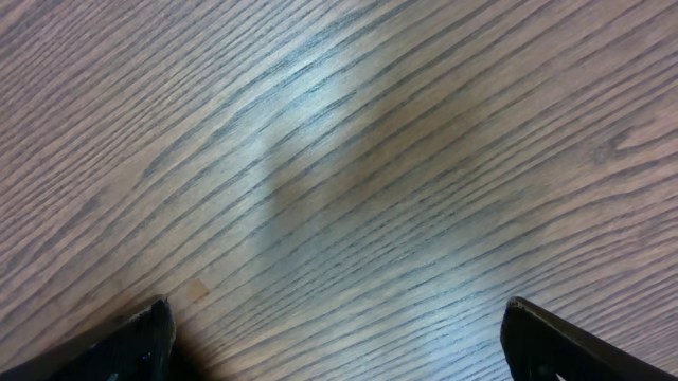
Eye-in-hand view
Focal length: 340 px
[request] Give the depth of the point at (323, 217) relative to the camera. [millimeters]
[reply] Approx. 184 millimeters.
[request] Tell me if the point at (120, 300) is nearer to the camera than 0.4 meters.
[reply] Yes.
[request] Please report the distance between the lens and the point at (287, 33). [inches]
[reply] Approx. 6.4 inches.
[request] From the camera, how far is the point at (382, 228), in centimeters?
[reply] Approx. 18.3 centimeters.
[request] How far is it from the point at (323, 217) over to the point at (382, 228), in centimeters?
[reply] Approx. 3.2 centimeters.
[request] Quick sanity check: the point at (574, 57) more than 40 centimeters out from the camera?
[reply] No.
